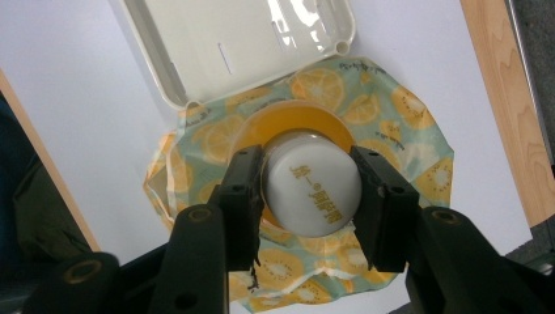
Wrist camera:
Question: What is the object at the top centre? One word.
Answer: Tray

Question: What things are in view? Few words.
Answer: White printed round object, orange round item, citrus-print cloth, cream tray, table, black gripper

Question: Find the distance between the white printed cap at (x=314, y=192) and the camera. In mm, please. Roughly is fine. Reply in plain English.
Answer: It's roughly 88 mm from the lens.

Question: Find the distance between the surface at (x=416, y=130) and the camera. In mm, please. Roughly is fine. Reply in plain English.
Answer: I'd say 254 mm.

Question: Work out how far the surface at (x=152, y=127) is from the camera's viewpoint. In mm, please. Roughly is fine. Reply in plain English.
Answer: The surface at (x=152, y=127) sits about 309 mm away.

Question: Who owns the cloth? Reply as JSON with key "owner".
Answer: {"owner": "can't tell from the photo"}

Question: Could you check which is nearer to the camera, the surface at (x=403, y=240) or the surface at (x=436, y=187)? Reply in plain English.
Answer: Looks like the surface at (x=403, y=240).

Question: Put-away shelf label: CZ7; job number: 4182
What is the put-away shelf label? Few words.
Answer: CZ7

